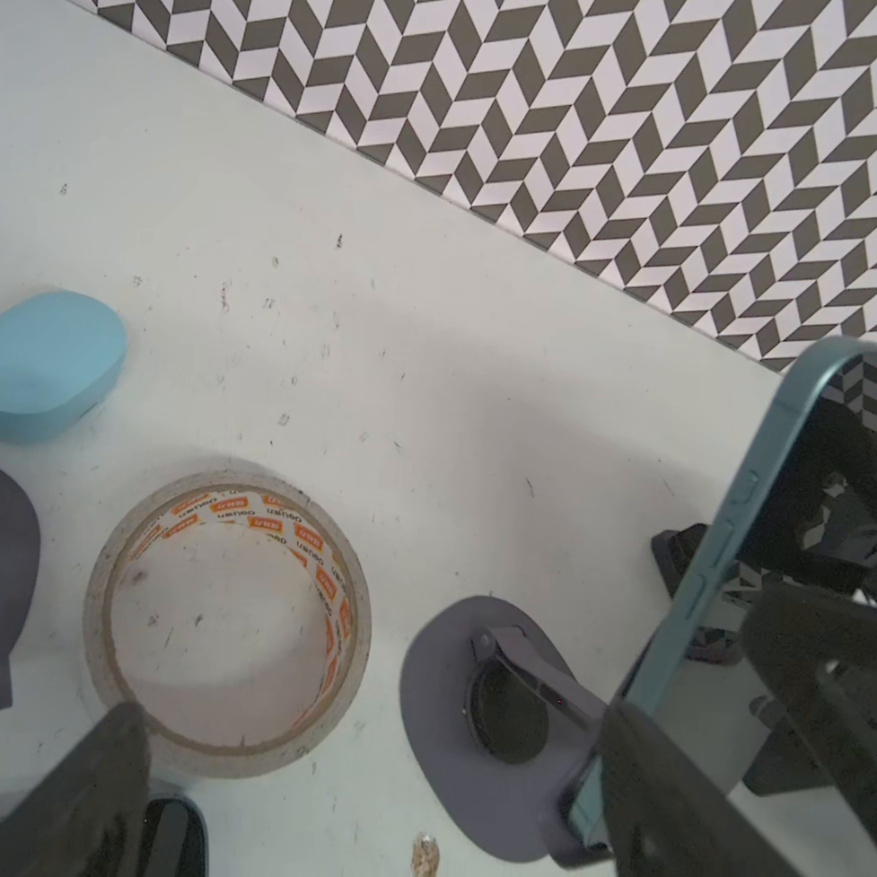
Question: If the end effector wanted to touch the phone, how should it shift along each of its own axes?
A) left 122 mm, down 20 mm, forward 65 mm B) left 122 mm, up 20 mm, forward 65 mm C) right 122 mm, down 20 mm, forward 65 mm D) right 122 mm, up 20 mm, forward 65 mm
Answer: D

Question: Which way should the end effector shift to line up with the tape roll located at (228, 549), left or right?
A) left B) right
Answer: A

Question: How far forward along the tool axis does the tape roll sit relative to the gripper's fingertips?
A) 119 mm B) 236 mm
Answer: A

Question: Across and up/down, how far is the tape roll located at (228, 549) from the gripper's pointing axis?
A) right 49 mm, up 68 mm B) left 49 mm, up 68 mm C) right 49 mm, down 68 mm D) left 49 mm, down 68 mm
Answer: D

